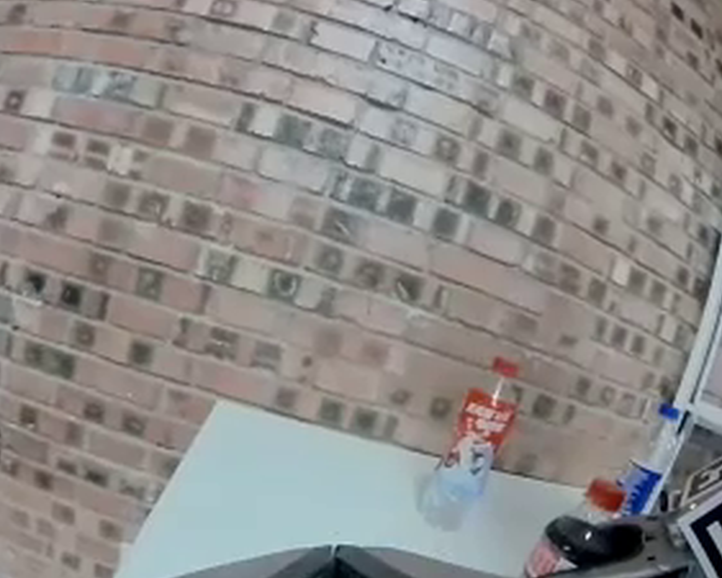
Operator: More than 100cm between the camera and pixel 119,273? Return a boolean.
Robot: false
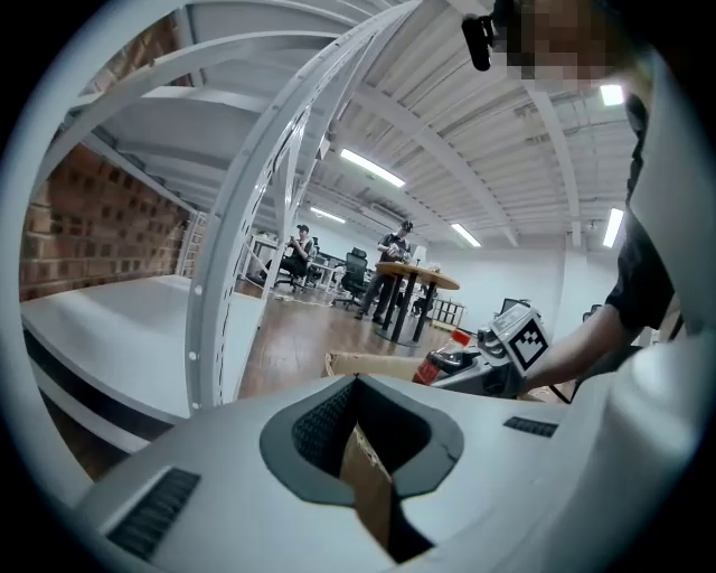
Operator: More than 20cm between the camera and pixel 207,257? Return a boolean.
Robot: false
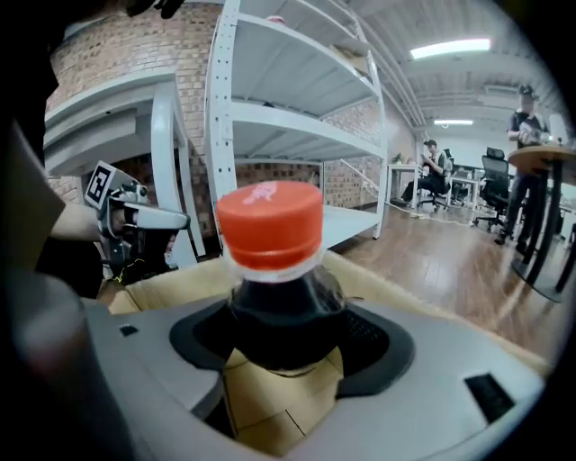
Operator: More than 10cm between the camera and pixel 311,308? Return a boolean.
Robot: false
